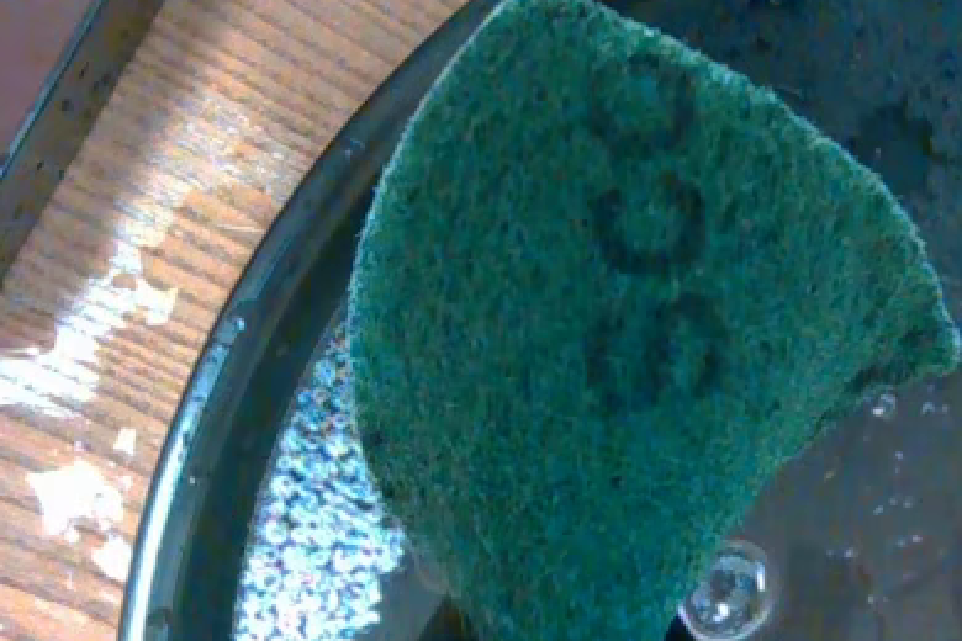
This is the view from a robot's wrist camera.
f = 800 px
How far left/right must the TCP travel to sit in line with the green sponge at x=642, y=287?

It's 0.3 inches to the right.

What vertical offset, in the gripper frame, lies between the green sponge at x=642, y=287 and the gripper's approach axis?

1.7 inches up.

